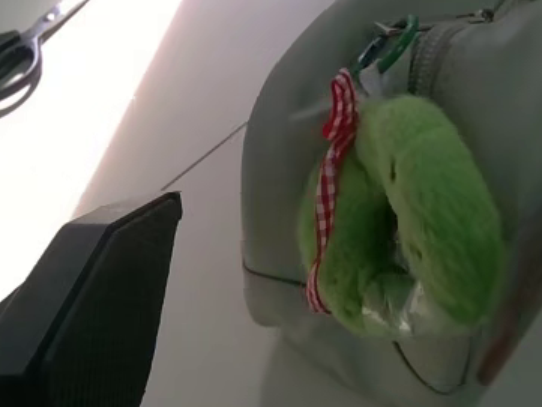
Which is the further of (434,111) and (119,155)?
(119,155)

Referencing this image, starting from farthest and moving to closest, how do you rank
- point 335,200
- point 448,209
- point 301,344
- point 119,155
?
point 119,155, point 301,344, point 335,200, point 448,209

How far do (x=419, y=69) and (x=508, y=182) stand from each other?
0.035 meters

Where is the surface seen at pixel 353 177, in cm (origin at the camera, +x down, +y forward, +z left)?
(-0.6, 13.3, -1.9)

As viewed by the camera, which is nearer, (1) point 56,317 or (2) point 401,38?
(1) point 56,317

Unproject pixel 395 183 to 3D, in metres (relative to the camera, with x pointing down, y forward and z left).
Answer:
(-0.004, 0.114, -0.024)

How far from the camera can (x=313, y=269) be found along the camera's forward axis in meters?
0.142

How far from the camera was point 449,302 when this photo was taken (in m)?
0.111

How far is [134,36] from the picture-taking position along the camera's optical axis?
0.421 metres

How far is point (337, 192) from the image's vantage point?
0.439 feet

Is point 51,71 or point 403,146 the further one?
point 51,71

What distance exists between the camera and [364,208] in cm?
13.2

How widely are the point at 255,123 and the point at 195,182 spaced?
0.175m

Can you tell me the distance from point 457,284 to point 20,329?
0.075 m

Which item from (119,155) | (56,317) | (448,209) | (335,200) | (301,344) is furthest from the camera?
(119,155)

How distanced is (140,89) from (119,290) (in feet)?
1.073

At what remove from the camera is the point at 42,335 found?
6.4cm

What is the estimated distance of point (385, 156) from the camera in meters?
0.118

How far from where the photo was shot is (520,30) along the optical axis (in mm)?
135

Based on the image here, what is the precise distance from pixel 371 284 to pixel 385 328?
1.0 cm

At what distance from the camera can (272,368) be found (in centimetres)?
25.3

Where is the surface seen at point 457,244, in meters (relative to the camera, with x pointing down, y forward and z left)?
(0.007, 0.107, -0.034)

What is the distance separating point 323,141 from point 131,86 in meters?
0.269
